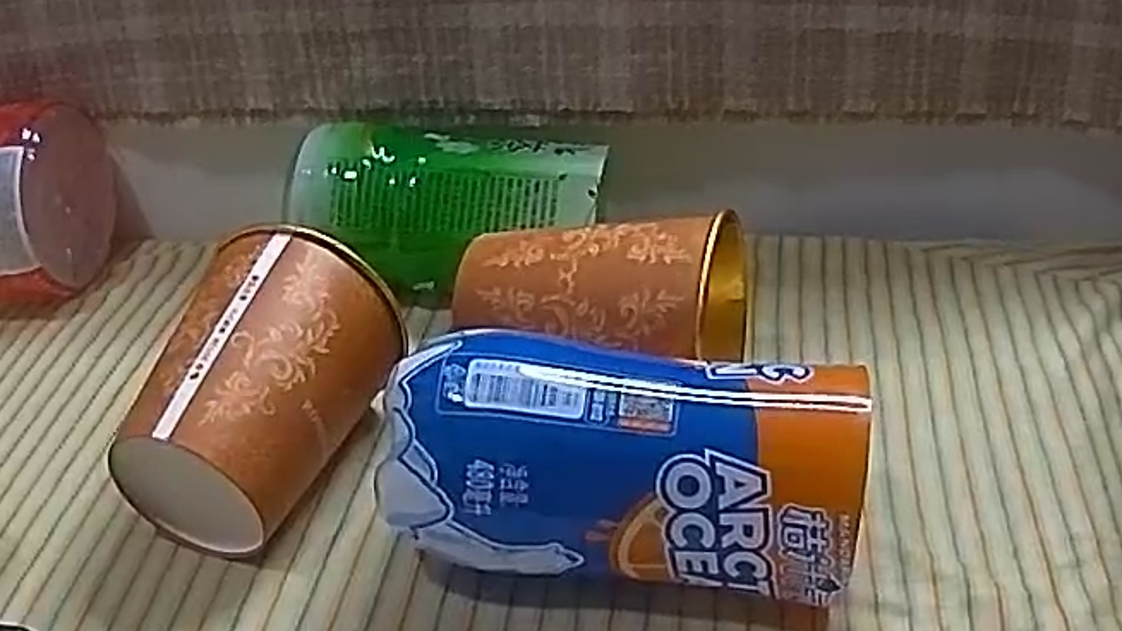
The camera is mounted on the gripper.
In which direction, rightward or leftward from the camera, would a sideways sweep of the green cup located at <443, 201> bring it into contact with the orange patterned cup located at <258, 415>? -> leftward
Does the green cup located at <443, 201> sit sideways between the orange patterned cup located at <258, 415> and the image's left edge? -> no
